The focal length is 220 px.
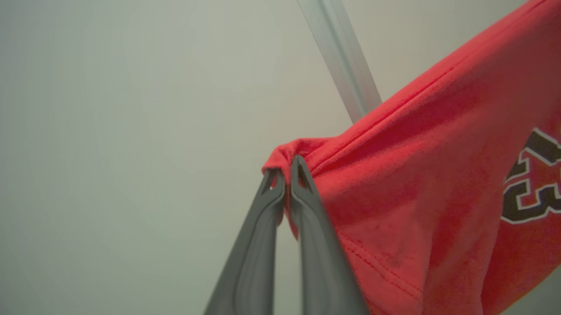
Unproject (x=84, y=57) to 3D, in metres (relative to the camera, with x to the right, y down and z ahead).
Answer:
(-0.264, -0.127, 0.276)

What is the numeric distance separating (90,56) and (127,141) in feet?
0.411

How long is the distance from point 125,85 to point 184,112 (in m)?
0.091

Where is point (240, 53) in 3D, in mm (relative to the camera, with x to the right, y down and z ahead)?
(-55, -136, 297)

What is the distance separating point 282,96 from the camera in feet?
1.010

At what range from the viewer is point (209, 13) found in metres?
0.295

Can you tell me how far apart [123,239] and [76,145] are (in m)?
0.145

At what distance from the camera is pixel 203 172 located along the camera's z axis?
29.2 centimetres

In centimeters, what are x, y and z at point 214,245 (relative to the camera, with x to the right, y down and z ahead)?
(-9.6, 13.9, 31.4)

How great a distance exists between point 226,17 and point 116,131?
22.0 centimetres

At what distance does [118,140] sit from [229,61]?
18.8 cm

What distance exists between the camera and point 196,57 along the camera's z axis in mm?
294

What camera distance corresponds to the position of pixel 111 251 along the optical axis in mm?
281

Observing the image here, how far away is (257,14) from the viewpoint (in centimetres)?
30.0

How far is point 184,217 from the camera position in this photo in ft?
0.968

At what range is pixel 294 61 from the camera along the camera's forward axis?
1.026 ft

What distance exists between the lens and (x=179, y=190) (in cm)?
29.0

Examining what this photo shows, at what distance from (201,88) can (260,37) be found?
110 mm
